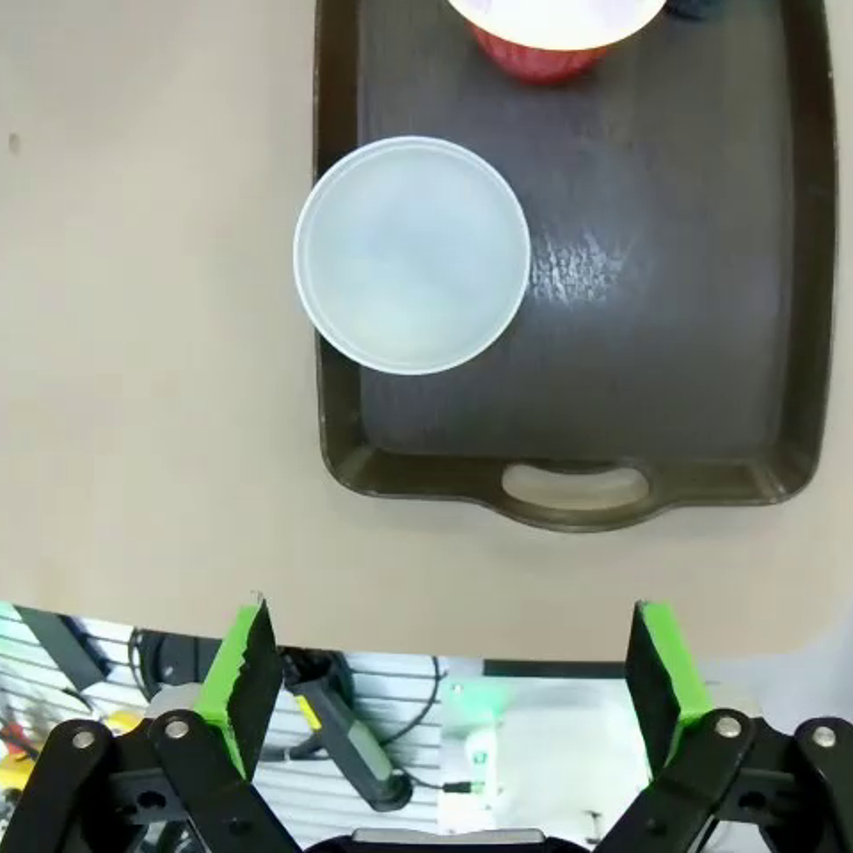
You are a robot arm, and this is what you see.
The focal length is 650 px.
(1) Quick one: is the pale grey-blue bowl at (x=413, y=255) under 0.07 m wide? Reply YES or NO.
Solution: NO
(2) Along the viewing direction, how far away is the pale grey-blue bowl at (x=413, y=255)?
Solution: 33.9 cm
